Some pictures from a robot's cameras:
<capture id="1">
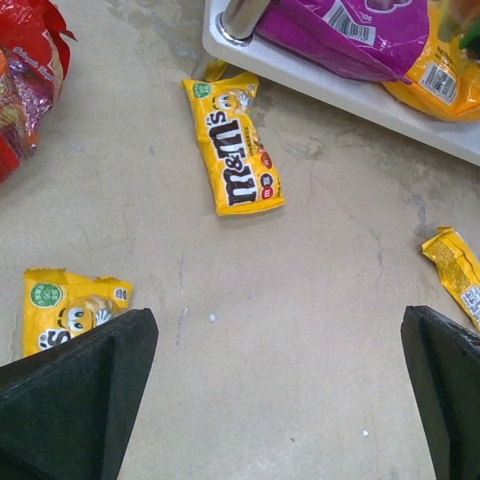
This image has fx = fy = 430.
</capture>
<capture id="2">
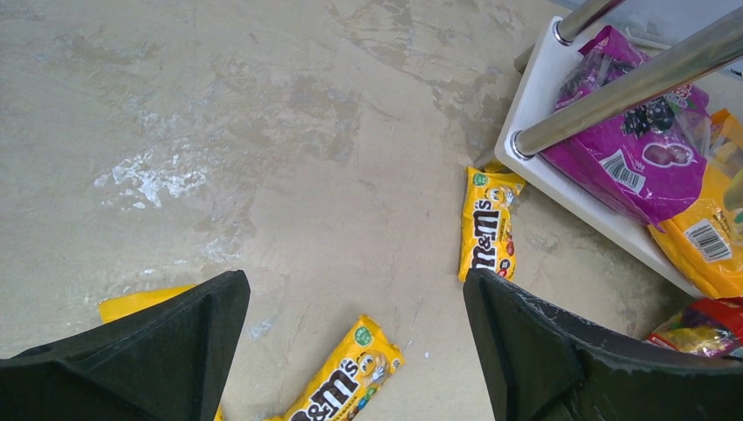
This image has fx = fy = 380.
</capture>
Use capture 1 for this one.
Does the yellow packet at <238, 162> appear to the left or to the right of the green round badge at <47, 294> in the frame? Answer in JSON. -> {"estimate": "right"}
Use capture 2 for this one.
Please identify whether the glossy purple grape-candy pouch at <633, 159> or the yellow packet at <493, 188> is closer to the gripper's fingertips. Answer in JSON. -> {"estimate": "yellow packet"}
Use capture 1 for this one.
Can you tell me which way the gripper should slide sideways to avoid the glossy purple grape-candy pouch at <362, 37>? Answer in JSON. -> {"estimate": "left"}
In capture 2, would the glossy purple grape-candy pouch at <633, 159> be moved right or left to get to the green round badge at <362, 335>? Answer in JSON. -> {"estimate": "left"}
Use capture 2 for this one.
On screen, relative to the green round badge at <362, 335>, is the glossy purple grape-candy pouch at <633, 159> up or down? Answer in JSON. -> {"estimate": "up"}
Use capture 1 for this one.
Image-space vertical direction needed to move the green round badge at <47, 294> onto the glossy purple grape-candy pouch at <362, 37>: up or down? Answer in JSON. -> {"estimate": "up"}
